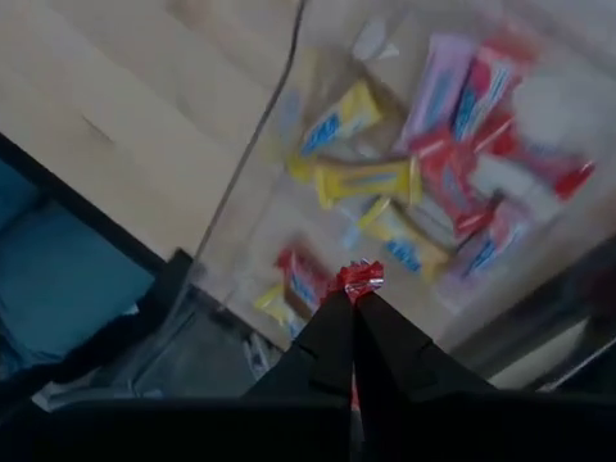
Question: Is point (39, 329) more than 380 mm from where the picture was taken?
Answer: yes

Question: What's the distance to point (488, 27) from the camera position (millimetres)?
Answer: about 205 mm

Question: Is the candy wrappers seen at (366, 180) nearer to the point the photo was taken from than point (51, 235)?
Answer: yes

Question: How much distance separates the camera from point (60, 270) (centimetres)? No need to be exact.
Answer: about 60 cm

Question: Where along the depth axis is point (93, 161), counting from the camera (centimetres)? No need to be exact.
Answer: about 29 cm

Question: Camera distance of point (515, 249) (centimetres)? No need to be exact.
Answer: about 25 cm

